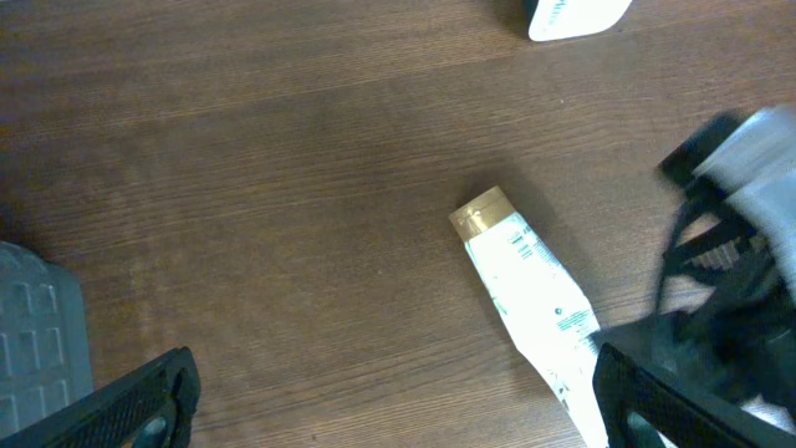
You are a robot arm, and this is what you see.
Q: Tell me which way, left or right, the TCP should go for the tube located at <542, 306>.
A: Right
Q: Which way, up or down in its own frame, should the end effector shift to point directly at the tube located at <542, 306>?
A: Down
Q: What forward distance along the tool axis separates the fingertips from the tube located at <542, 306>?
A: 17.7 cm
